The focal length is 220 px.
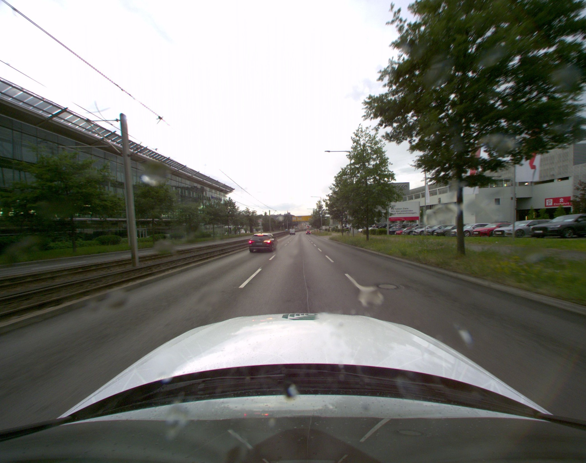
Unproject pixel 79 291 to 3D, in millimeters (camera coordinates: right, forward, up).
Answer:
(-6467, 6517, -1791)

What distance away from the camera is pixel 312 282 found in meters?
6.53

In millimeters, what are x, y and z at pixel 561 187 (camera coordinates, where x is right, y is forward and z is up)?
(60081, 49748, 9512)

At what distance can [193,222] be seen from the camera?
4261 centimetres

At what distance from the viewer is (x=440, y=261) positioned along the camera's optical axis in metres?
8.25

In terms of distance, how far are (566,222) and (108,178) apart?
3960cm

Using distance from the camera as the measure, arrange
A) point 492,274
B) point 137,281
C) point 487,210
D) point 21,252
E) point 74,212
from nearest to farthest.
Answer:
point 492,274
point 137,281
point 74,212
point 21,252
point 487,210

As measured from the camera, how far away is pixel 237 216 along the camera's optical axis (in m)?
69.5

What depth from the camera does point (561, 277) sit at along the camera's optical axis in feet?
16.1

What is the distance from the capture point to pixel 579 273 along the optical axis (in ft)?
16.2

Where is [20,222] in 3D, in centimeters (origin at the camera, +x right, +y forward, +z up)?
(-2648, 2099, 70)

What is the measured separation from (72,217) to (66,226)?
4.73ft

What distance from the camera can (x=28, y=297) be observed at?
5.81m

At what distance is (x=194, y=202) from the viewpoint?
46574mm

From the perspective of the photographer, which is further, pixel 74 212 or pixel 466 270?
pixel 74 212

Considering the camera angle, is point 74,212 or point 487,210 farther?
point 487,210

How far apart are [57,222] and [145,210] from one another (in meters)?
12.9

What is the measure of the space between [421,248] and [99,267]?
16.9 meters

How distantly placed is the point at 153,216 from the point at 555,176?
83.3 metres

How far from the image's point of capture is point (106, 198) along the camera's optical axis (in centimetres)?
2205

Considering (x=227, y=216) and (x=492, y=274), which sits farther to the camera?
(x=227, y=216)

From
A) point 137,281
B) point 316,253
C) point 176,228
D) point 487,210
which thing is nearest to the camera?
point 137,281

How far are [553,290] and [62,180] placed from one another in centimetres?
3183
